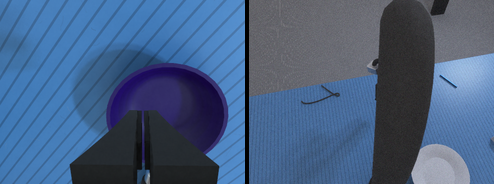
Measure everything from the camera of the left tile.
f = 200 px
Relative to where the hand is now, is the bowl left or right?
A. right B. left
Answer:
A
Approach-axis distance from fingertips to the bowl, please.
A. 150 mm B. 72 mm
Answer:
B
